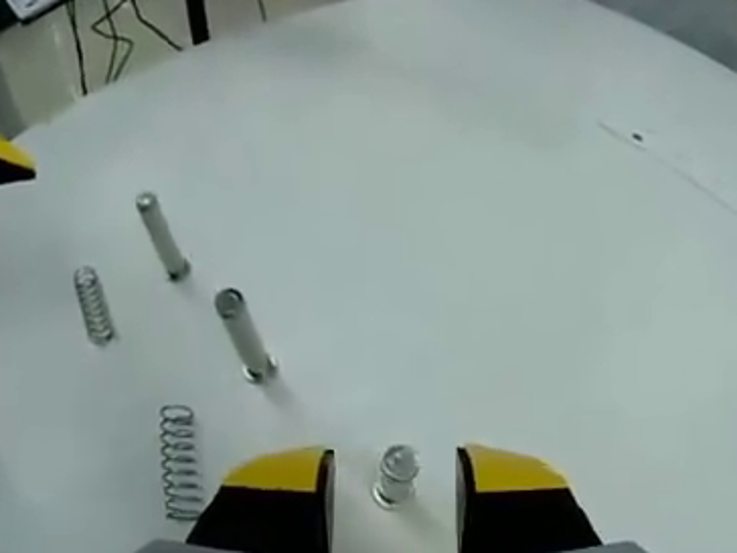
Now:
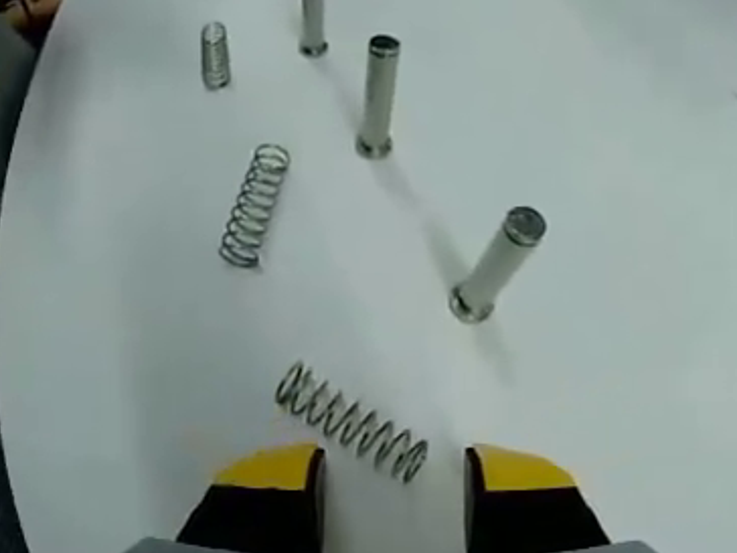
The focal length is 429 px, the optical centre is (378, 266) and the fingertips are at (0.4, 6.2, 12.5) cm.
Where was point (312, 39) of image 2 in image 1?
[174, 264]
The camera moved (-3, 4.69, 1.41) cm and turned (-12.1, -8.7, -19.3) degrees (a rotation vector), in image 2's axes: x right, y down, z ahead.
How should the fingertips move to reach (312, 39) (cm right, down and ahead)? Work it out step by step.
Same point in image 1: (174, 264)
Lens distortion: too large to triangulate
Depth by eye ≈ 21.7 cm
Right of the camera ≈ -3.7 cm
Down from the camera ≈ -12.9 cm
From the fingertips = (right, down, depth) - fingertips = (-3.7, -12.9, 21.7) - (0.4, 6.2, 12.5) = (-4.1, -19.1, 9.2) cm
Would the fingertips close on that exact spot? no
